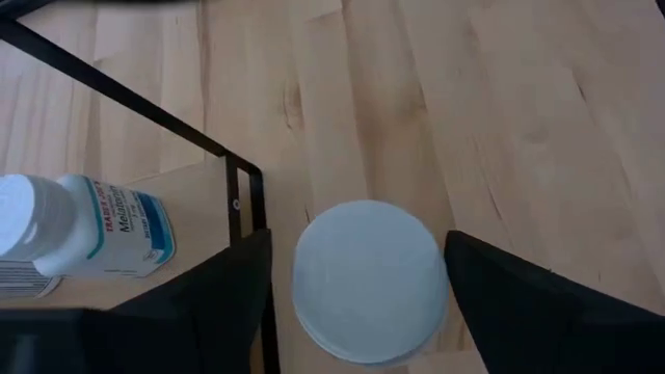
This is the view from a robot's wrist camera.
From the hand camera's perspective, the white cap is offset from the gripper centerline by 0.2in down.
